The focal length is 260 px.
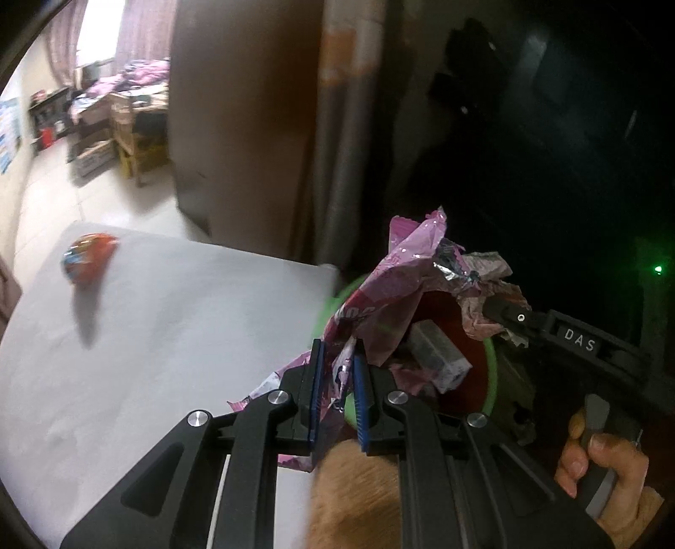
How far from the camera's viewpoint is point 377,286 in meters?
0.110

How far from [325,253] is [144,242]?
0.298 m

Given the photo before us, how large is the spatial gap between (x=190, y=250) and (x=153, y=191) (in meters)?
1.158

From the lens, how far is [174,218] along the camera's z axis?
1.000 m

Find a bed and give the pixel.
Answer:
(122, 80)

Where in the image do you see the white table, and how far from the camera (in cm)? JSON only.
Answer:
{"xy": [147, 338], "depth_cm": 24.7}

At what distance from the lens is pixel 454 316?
35.4cm

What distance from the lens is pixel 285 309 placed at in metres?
0.320

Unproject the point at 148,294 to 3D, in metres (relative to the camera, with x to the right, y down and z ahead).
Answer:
(-0.250, 0.015, 0.282)

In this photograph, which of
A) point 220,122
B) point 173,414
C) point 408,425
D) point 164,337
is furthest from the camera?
point 220,122

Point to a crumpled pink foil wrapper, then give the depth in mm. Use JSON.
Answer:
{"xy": [405, 262], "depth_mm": 108}

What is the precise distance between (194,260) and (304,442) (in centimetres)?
34.2

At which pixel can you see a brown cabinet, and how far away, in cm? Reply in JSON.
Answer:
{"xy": [236, 118], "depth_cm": 32.7}

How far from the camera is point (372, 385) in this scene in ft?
0.287

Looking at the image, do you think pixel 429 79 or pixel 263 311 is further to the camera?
pixel 429 79

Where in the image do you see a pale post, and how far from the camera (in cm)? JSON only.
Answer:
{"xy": [341, 127], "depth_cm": 23.8}

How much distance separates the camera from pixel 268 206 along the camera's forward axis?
39.3cm

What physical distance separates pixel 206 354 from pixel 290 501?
0.598 ft

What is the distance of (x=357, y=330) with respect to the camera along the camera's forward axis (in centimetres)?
12.1

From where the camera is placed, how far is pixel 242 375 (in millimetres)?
255

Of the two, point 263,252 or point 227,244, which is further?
point 227,244

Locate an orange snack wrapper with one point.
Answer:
[86,258]

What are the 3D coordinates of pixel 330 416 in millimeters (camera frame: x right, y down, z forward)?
(-2, 57, 101)
